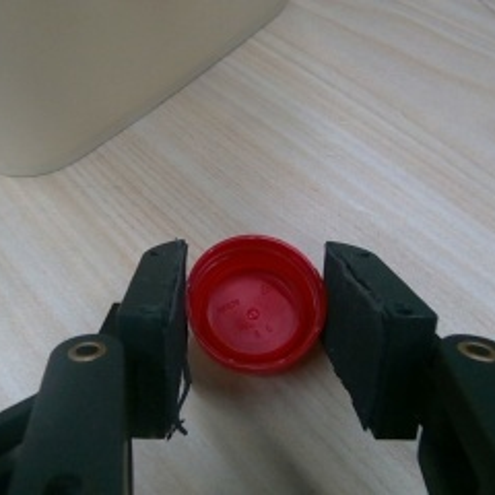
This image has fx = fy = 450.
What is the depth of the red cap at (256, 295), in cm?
9.6
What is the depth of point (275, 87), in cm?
15.4
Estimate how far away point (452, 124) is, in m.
0.141
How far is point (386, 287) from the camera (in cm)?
7.5
